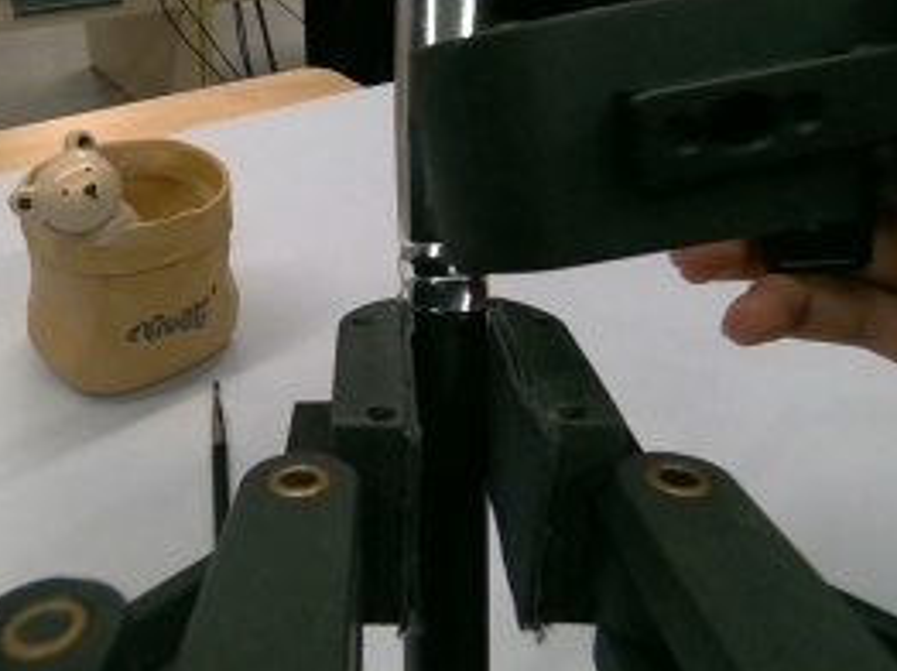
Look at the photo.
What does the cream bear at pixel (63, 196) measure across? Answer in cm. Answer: 3.2 cm.
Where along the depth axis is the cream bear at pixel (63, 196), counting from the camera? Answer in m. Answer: 0.235 m.
